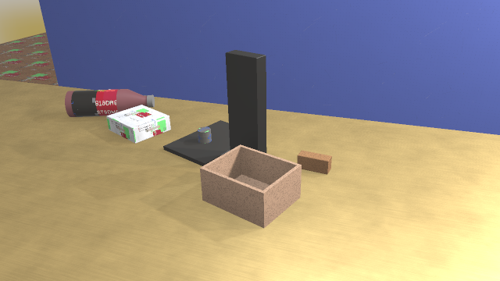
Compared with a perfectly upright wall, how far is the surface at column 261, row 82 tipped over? 0°.
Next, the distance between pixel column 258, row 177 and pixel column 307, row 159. 3.9 inches.
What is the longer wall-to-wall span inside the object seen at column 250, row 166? 4.5 inches.
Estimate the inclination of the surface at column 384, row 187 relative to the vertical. 90°.
